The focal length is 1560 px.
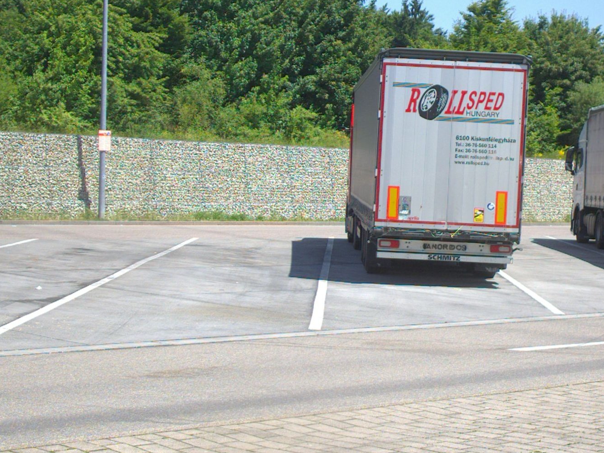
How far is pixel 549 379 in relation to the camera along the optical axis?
1356 cm

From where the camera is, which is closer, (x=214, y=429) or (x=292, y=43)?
(x=214, y=429)

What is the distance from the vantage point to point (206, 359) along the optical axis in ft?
49.9

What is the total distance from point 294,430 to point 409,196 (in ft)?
57.0

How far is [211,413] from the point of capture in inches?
432

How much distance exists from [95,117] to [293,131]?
29.4 feet

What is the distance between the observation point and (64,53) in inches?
2064

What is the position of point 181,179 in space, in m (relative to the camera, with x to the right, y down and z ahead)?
(-3.91, -1.53, 50.88)

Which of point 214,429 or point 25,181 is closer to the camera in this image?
point 214,429

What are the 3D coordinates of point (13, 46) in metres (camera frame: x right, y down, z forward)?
(-9.39, -5.82, 51.25)

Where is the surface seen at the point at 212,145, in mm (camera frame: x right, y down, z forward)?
(-2967, -2694, 52004)

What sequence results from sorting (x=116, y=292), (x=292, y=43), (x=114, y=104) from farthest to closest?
(x=292, y=43), (x=114, y=104), (x=116, y=292)

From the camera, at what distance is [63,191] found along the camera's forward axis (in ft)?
157

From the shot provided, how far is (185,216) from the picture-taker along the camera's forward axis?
161ft

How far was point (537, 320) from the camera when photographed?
2142 cm

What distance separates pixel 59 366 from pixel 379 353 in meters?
3.34

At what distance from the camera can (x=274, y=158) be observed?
177ft

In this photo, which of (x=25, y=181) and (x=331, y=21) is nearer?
(x=25, y=181)

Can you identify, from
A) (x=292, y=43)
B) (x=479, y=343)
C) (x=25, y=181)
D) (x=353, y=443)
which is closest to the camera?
(x=353, y=443)

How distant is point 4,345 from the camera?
16353 mm

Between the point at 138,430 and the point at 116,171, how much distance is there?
3836cm

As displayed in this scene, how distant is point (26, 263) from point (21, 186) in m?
19.3

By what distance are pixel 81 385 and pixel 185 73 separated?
43.4m
